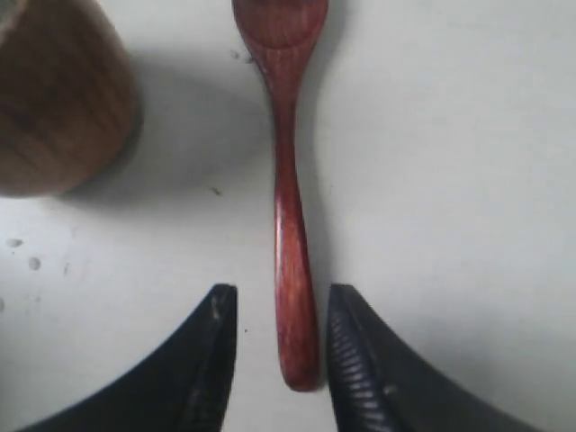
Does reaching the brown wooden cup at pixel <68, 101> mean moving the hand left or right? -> left
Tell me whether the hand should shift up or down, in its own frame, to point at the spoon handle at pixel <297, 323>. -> down
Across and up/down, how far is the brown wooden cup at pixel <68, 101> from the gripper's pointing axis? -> left 2.4 inches; up 2.1 inches
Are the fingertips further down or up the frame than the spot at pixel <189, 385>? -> up
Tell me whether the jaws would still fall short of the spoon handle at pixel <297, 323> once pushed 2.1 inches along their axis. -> nope
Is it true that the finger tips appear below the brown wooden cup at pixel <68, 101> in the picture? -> yep
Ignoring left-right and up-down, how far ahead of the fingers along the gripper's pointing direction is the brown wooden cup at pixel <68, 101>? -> ~1.1 inches
